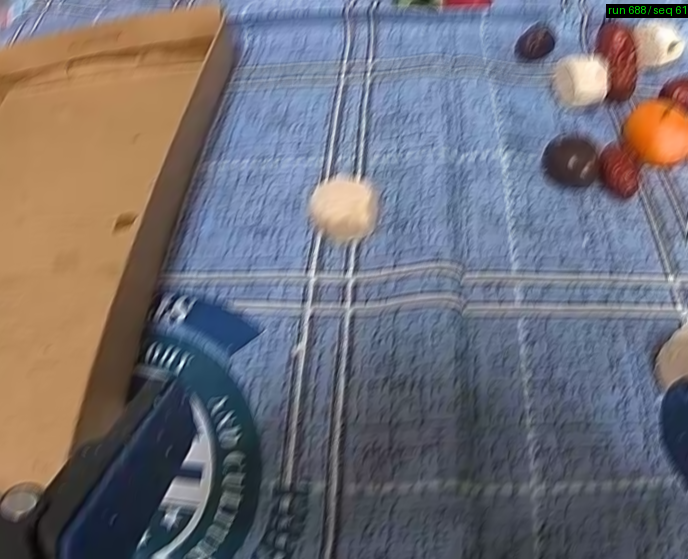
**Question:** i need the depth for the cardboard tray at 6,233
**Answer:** approximately 0.261 m

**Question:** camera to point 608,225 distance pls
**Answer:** approximately 0.224 m

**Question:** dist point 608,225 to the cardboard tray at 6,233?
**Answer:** approximately 0.303 m

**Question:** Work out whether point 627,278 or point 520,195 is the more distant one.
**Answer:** point 520,195

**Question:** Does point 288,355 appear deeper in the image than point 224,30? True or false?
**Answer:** false

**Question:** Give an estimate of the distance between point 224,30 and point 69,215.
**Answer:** approximately 0.139 m

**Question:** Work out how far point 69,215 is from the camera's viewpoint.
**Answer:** approximately 0.262 m

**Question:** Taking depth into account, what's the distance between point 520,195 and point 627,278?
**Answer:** approximately 0.062 m

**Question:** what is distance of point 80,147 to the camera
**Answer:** approximately 0.296 m

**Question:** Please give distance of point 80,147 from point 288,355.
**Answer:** approximately 0.192 m

